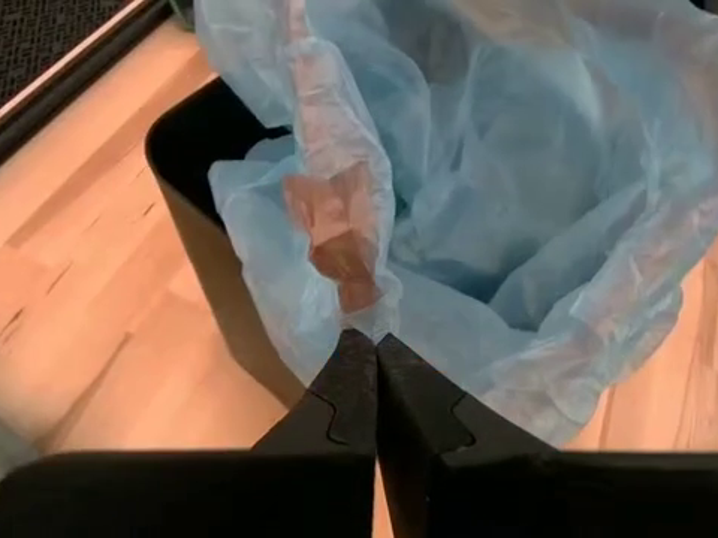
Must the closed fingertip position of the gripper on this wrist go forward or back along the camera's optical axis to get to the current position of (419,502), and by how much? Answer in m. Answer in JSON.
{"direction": "back", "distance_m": 0.041}

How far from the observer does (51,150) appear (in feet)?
1.387

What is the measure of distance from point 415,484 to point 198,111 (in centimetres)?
20.2

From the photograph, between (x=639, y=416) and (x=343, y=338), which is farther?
(x=639, y=416)

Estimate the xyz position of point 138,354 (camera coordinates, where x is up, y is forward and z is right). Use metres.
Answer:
(-0.067, 0.369, -0.173)

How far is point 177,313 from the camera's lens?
1.285ft

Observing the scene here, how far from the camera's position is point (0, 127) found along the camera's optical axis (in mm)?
397

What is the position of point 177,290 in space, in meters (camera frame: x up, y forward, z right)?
(-0.018, 0.400, -0.154)

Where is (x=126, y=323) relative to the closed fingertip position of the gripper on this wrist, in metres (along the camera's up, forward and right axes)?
(-0.024, 0.267, -0.190)

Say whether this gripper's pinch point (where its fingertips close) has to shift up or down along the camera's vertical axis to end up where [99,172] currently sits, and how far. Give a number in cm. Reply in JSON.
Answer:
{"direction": "up", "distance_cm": 10.8}

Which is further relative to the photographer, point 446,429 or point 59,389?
point 59,389

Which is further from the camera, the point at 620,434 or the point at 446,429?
the point at 620,434

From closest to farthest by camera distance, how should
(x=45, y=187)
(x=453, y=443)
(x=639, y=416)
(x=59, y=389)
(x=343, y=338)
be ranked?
(x=453, y=443)
(x=343, y=338)
(x=59, y=389)
(x=45, y=187)
(x=639, y=416)

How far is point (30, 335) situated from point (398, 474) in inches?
14.79

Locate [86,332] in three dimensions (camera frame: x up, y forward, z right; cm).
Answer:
(-5.0, 36.5, -21.4)

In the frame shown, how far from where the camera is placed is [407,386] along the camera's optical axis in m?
0.079

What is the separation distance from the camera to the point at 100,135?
1.457 ft

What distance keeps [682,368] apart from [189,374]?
484 millimetres

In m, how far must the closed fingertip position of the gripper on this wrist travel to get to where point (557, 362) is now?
0.074

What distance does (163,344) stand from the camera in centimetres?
37.8

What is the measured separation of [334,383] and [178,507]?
44mm

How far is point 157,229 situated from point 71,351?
0.408ft

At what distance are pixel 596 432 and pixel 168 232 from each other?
0.427 metres

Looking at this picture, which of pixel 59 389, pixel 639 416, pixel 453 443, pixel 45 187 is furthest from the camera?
pixel 639 416

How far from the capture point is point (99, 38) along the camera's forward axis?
18.85 inches

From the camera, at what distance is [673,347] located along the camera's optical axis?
0.518m

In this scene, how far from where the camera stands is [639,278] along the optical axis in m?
0.161
